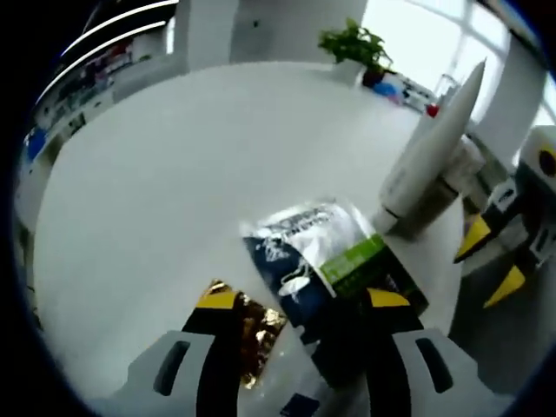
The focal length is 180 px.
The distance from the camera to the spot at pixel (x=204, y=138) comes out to 9 in.
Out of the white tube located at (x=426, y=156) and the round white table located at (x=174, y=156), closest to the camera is the white tube.
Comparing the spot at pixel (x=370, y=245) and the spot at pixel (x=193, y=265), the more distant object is the spot at pixel (x=370, y=245).
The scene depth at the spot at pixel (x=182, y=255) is 5 in.
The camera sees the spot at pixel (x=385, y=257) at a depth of 6 in.
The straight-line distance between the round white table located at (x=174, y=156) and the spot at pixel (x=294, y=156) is 7 in.
